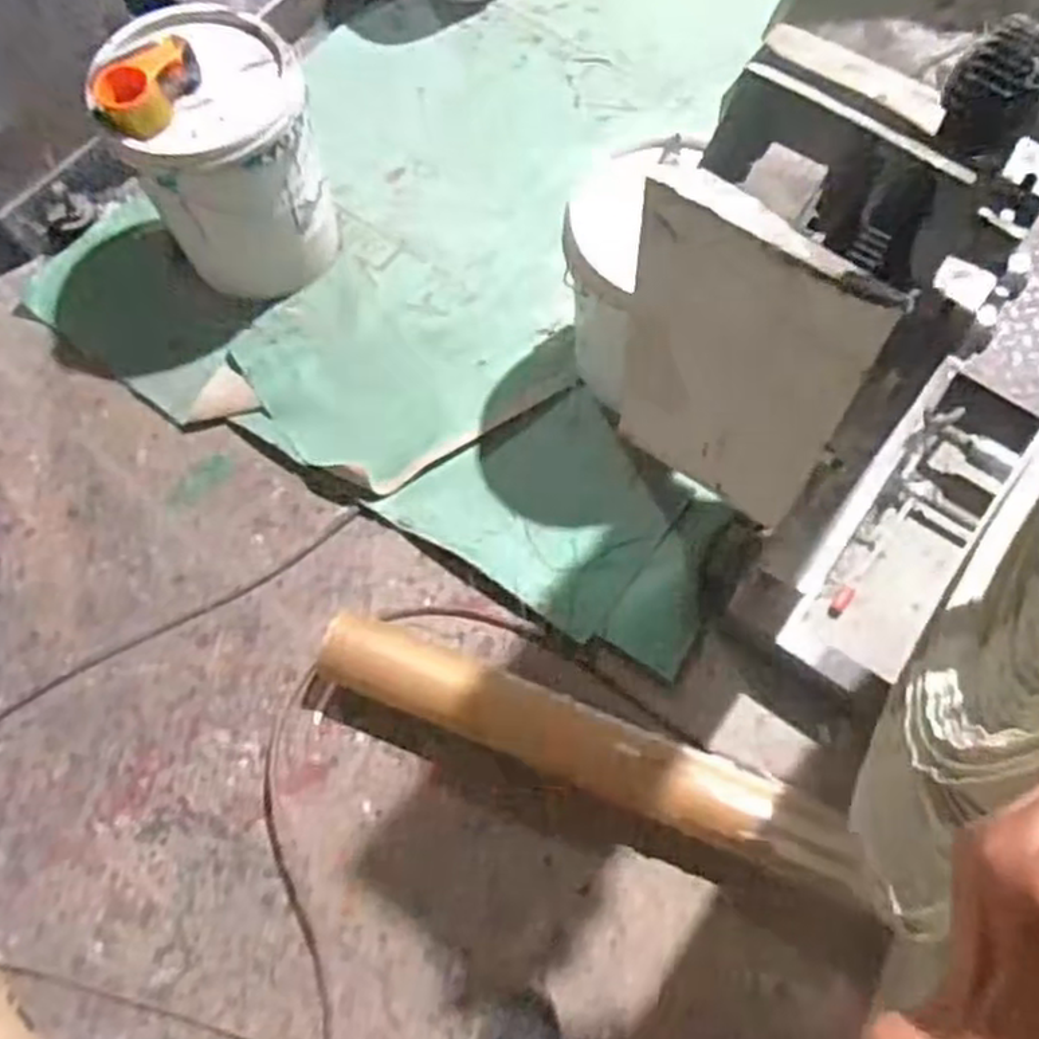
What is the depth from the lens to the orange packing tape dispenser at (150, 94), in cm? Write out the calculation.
Edges: (94, 116), (198, 64)
Real size across the view ~ 17.9 cm
Size in pixels = sqrt((198 - 94)**2 + (116 - 64)**2) = 116 px
Focal length ~ 920 px
Distance from the camera = focal length * real size / size in pixels = 920 * 17.9 / 116 = 142.0 cm
